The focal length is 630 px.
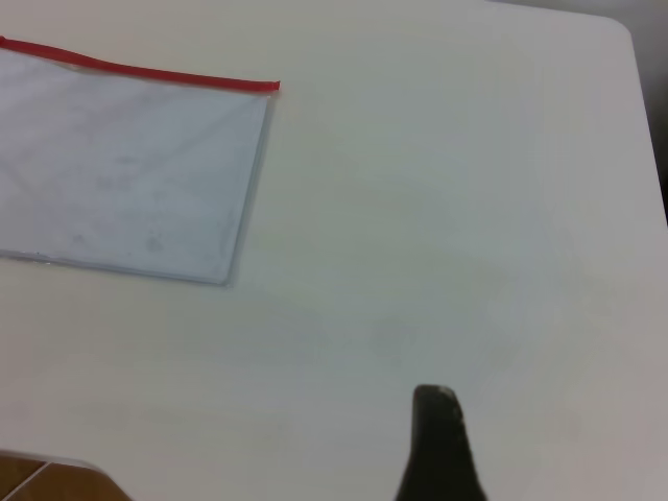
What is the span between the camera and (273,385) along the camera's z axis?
1.566ft

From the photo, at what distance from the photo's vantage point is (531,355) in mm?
502

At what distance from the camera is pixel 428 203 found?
1.889 ft

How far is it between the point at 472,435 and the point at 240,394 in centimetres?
17.3

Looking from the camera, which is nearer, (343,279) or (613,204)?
(343,279)

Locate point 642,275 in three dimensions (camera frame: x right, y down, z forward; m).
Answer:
(0.268, 0.016, 0.547)

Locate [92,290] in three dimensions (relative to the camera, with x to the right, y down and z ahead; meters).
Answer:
(-0.189, 0.028, 0.512)

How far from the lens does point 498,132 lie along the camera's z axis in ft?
2.055

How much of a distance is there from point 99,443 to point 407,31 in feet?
1.687

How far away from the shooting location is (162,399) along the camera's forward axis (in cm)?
46.8

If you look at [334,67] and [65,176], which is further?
[334,67]

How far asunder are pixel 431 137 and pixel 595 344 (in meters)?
0.243

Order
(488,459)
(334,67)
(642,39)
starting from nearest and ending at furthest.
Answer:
(488,459)
(334,67)
(642,39)

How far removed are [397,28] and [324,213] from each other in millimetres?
263

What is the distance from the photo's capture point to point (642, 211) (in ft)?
1.912

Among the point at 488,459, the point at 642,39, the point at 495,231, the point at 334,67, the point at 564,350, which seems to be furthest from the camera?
the point at 642,39

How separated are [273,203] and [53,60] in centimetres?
28.3

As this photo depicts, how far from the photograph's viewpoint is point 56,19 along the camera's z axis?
0.678 meters

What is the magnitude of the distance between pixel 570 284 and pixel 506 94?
0.223 meters

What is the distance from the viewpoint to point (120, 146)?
59.0 centimetres

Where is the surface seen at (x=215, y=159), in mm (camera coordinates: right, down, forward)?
(-104, -90, 588)

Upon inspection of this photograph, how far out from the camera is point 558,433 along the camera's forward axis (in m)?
0.470
